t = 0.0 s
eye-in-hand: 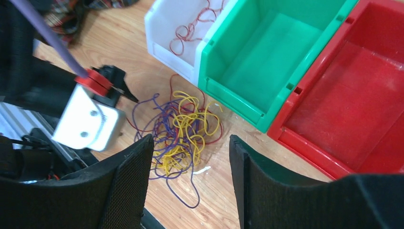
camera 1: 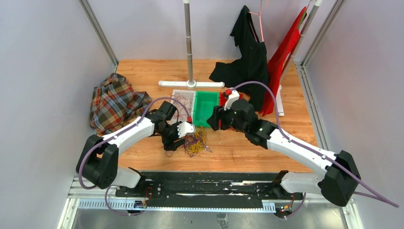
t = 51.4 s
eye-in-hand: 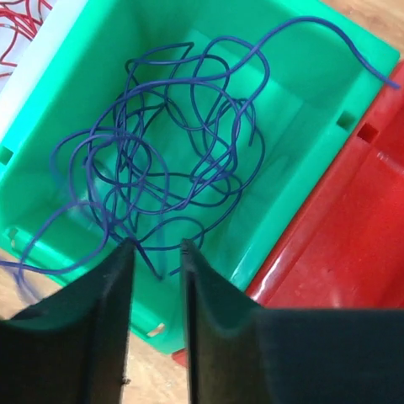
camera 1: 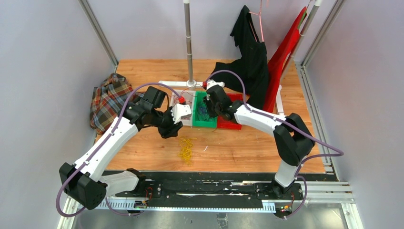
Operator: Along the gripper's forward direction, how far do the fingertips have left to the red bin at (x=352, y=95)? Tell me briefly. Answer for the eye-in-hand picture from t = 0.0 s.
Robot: 109 millimetres forward.
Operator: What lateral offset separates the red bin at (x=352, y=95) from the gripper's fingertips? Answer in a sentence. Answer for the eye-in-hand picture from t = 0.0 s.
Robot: That's 205 millimetres right.
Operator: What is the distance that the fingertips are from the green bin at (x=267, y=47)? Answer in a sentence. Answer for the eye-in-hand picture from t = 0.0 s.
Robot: It's 233 millimetres.
